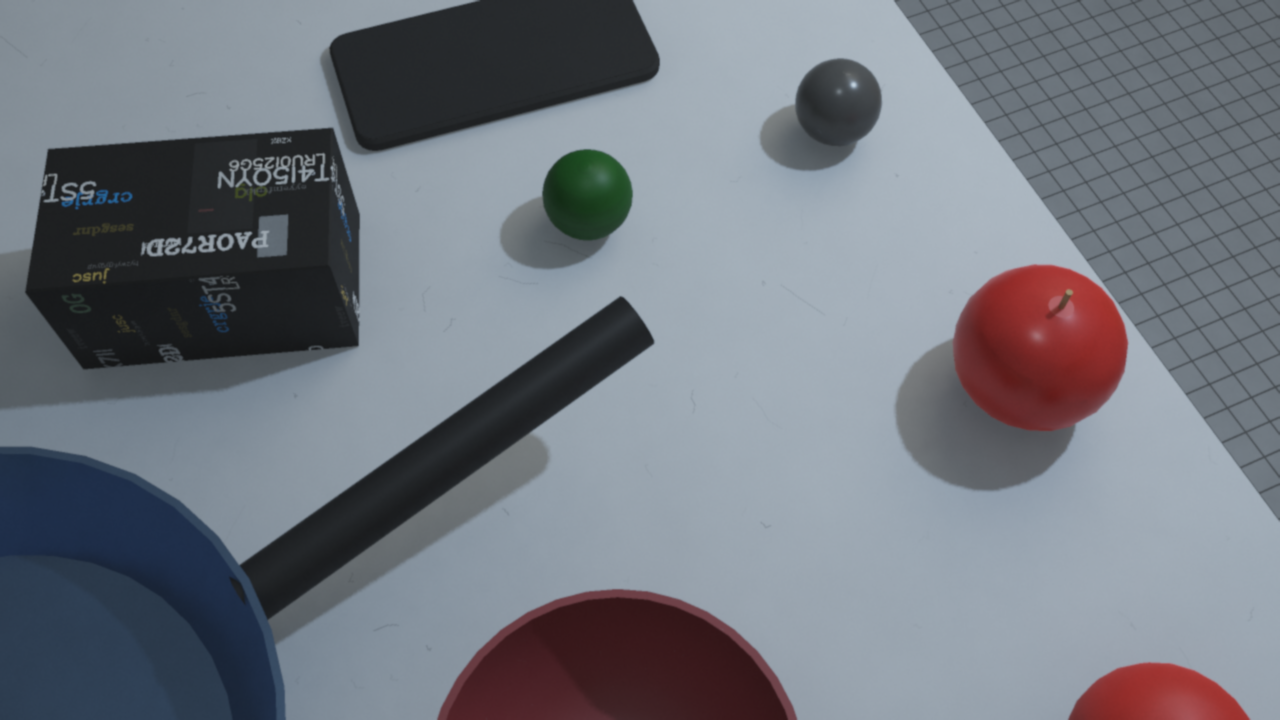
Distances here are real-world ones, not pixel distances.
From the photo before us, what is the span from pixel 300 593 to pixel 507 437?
0.300 ft

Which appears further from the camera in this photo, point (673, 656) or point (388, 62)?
point (388, 62)

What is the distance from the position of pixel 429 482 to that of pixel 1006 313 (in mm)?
226

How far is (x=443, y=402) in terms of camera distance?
53.2 centimetres

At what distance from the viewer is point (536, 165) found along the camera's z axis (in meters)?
0.594

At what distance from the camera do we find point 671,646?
45.5 cm

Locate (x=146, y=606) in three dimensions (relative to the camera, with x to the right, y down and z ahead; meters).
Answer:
(-0.187, 0.093, 0.483)

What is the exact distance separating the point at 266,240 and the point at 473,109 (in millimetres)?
142

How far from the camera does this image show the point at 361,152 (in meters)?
0.597

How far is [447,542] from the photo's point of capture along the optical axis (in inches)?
19.72

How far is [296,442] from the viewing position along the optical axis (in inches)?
20.55

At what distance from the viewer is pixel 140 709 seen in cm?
46.4

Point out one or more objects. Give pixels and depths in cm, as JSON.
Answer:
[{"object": "ball", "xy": [587, 194], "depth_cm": 54.1}, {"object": "box", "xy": [198, 248], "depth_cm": 49.5}]

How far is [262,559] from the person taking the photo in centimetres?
44.9

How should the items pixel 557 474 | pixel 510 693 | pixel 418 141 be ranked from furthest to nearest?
pixel 418 141
pixel 557 474
pixel 510 693

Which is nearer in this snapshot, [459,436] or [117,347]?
[459,436]

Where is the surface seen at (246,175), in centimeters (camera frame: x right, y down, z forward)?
(-15.8, -7.4, 51.2)

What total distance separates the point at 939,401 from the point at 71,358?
1.202 ft
